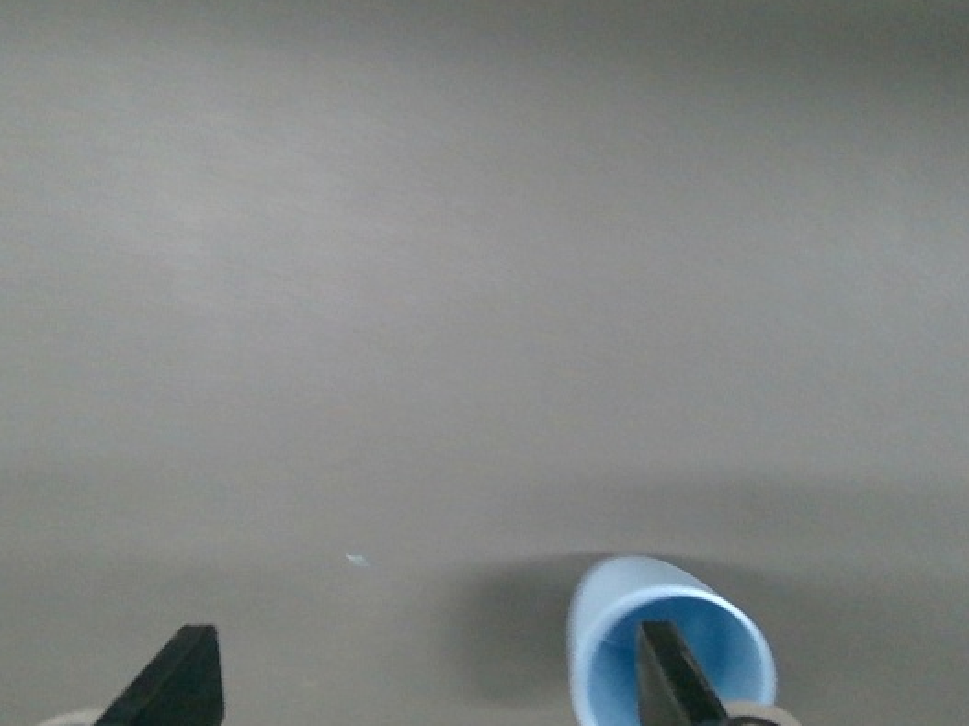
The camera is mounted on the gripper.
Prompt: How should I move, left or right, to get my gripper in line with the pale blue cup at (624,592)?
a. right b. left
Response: a

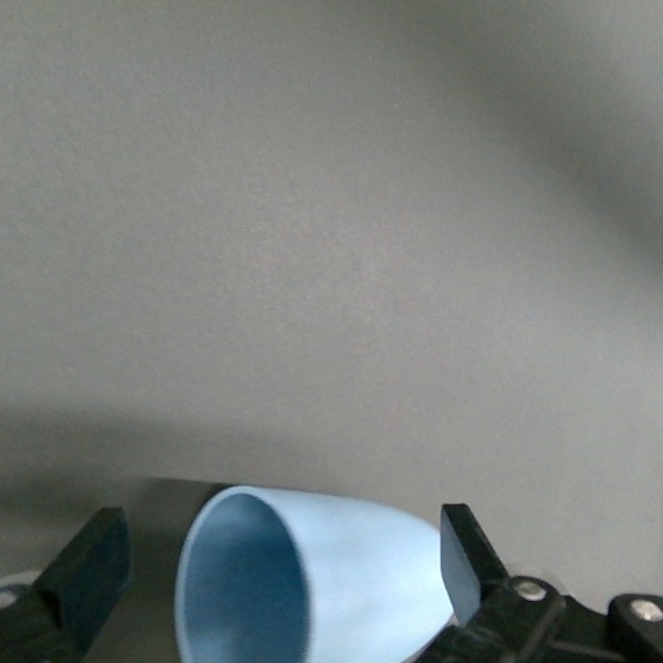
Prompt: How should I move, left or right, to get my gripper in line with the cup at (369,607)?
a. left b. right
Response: b

